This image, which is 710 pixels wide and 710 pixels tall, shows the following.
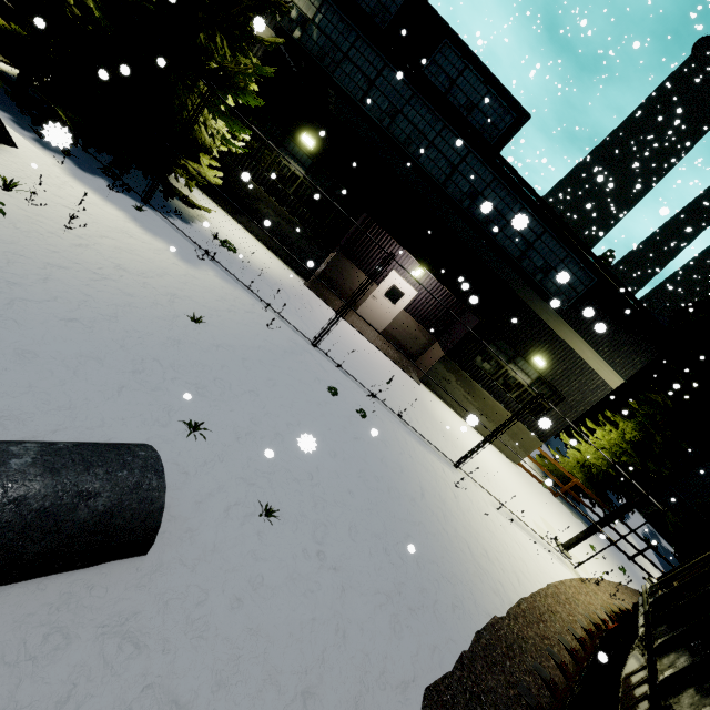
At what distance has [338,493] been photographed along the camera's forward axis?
555cm

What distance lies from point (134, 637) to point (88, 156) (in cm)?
1005

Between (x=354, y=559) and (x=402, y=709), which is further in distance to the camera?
(x=354, y=559)

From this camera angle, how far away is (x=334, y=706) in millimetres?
3217

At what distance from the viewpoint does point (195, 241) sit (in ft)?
28.9

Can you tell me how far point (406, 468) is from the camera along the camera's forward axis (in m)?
7.88

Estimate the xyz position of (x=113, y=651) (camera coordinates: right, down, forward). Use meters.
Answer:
(-1.69, 2.07, 2.48)

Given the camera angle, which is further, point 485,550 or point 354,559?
point 485,550

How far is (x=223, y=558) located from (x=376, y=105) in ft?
44.5

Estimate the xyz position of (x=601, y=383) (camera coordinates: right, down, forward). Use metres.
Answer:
(9.92, 1.14, 14.27)

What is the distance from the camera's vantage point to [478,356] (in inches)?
570

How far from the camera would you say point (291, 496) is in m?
4.79

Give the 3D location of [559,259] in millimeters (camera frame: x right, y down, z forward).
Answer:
(7527, -3529, 13055)

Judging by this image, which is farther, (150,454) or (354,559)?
(354,559)

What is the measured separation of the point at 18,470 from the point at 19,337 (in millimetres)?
2048

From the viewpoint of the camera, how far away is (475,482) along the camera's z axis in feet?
33.6

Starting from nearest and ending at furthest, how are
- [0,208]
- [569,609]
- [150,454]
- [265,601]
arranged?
[150,454]
[265,601]
[0,208]
[569,609]

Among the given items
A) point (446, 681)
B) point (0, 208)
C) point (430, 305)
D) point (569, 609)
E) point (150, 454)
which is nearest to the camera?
point (150, 454)

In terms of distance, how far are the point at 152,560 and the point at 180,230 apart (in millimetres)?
7922

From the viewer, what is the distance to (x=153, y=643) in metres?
2.66

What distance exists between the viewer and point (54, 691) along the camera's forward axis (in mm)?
2174

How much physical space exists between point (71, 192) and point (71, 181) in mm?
544

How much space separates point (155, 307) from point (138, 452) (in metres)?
3.38
